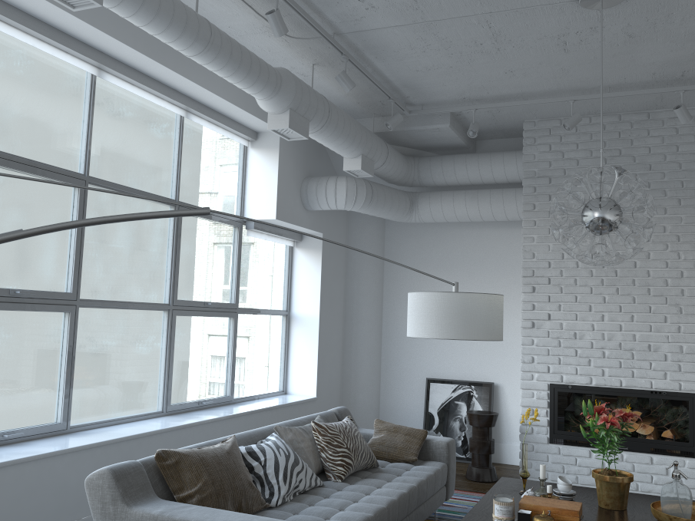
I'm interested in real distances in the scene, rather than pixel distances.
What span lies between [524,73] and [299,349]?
3.27m

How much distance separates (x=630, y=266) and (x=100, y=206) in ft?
58.9

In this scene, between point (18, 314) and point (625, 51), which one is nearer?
point (625, 51)

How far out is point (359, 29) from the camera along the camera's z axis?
4.43 metres

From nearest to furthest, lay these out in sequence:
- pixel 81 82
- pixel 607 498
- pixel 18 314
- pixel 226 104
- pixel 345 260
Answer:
pixel 607 498
pixel 226 104
pixel 345 260
pixel 18 314
pixel 81 82

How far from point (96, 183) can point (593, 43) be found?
3.37 meters

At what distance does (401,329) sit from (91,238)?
16.4 m

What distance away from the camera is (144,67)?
4.45 meters

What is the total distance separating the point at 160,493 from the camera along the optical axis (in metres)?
3.04

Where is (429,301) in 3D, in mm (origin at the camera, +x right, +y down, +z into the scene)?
(354, 175, 2933)

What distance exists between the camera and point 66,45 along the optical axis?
3949mm

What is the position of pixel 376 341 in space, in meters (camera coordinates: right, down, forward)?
(0.31, 0.85, 7.15)

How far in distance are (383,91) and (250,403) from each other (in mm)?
2815

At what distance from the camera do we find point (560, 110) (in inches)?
234

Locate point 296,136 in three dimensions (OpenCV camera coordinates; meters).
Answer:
(-0.36, -0.87, 4.77)

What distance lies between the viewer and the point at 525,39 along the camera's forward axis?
449cm

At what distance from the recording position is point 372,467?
432 cm

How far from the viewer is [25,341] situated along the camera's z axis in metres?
19.2

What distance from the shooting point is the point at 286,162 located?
5.93m

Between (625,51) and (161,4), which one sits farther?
(625,51)

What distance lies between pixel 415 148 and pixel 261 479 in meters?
4.23

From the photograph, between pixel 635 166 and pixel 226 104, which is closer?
pixel 226 104

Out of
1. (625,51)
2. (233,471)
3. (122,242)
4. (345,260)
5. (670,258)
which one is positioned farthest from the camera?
(122,242)
